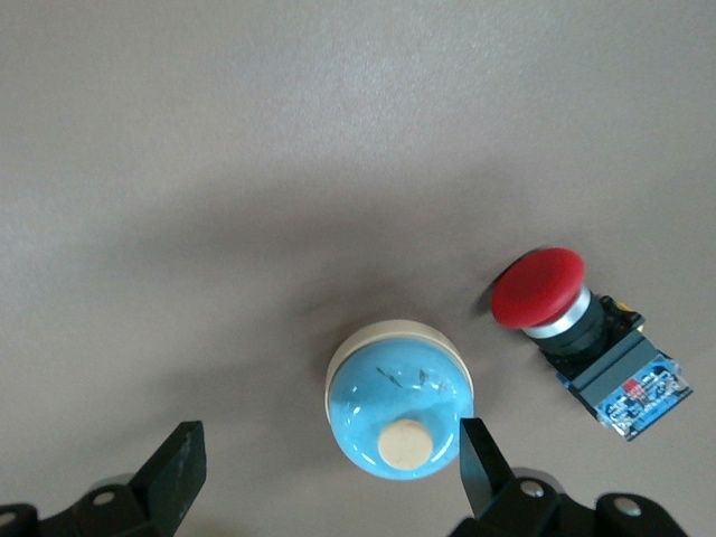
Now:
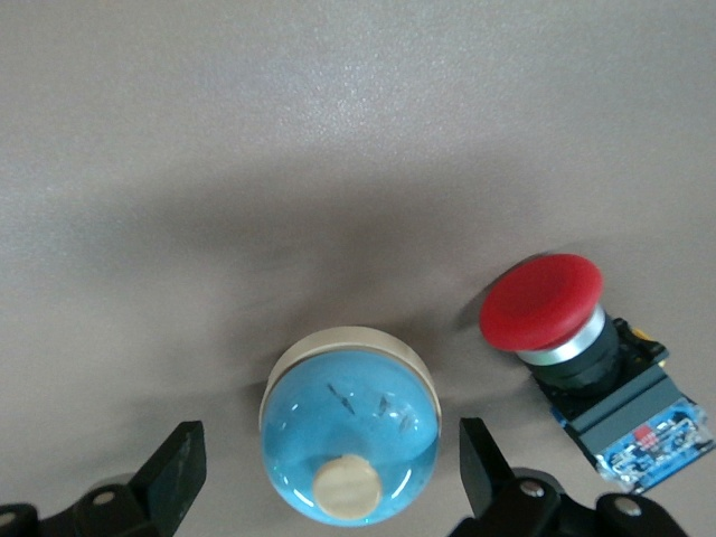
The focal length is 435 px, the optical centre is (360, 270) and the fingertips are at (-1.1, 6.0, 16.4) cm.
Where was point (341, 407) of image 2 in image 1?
[390, 384]
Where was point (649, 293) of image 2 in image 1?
[629, 273]
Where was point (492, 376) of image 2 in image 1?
[507, 351]
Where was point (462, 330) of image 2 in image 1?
[478, 316]
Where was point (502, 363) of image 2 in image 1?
[514, 340]
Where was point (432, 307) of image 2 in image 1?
[452, 299]
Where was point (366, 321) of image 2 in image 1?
[400, 314]
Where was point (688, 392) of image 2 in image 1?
[664, 349]
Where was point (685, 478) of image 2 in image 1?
[670, 420]
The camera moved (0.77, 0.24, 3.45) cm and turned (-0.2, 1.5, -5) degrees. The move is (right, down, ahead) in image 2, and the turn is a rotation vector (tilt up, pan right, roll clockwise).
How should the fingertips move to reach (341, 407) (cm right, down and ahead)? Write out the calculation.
Match in image 1: (390, 384)
Lens distortion: small
Without the rotation = (390, 384) rotated by (0.2, -1.5, 5) degrees = (369, 384)
Disparity in x = 369 − 341 = 28 px
Pixels from centre = 369 − 360 = 9 px
Depth = (focal length × move right − pixels from centre × move ahead) ÷ disparity = (435 × 0.77 − 9 × 3.45) ÷ 28 = (334.95 − 31.05) ÷ 28 = 303.9 ÷ 28 = 10.9 cm
Right of the camera = (x − centre x) × depth ÷ focal length = (341 − 360) × 10.9 ÷ 435 = -0.5 cm
Down from the camera = (y − centre y) × depth ÷ focal length = (407 − 270) × 10.9 ÷ 435 = 3.4 cm
Offset = (right, down, depth) − fingertips = (-0.5, 3.4, 10.9) − (-1.1, 6.0, 16.4) = (0.6, -2.6, -5.5) cm
Is that point where the fingertips would close? no
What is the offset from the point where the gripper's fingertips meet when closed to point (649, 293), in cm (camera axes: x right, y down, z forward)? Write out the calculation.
Match in image 1: (629, 273)
Lens distortion: small
Without the rotation = (629, 273) rotated by (0.2, -1.5, 5) degrees = (612, 294)
Disparity in x = 612 − 649 = -37 px
Pixels from centre = 612 − 360 = 252 px
Depth = (focal length × move right − pixels from centre × move ahead) ÷ disparity = (435 × 0.77 − 252 × 3.45) ÷ (-37) = (334.95 − 869.4) ÷ (-37) = -534.45 ÷ (-37) = 14.4 cm
Right of the camera = (x − centre x) × depth ÷ focal length = (649 − 360) × 14.4 ÷ 435 = 9.6 cm
Down from the camera = (y − centre y) × depth ÷ focal length = (293 − 270) × 14.4 ÷ 435 = 0.8 cm
Offset = (right, down, depth) − fingertips = (9.6, 0.8, 14.4) − (-1.1, 6.0, 16.4) = (10.7, -5.2, -2.0) cm
Is that point where the fingertips would close? no
